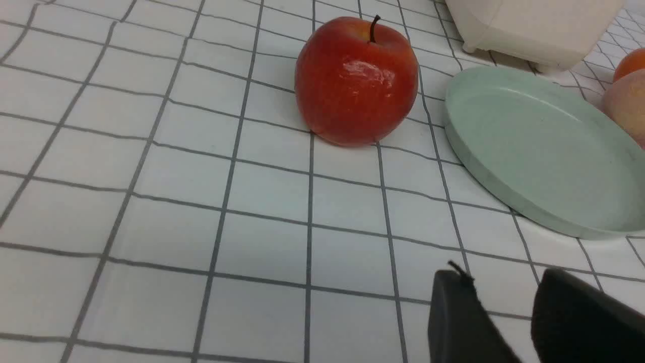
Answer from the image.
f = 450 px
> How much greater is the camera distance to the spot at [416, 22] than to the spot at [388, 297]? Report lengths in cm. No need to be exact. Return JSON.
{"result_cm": 23}
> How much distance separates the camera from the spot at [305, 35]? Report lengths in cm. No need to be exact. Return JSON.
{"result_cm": 37}
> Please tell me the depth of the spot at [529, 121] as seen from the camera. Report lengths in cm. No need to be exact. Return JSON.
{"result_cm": 39}
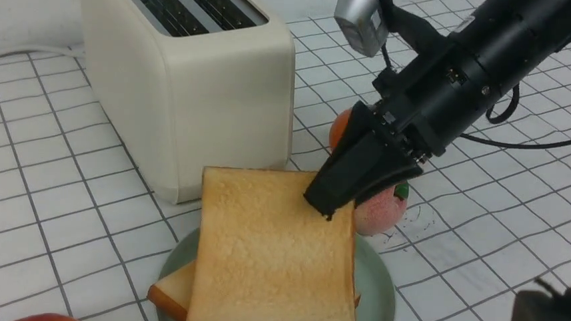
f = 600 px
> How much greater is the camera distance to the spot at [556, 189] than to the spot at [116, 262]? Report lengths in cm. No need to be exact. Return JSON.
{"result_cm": 19}
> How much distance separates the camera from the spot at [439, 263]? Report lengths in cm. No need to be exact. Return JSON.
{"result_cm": 55}
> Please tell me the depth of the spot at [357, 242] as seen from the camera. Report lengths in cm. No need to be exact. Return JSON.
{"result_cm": 51}
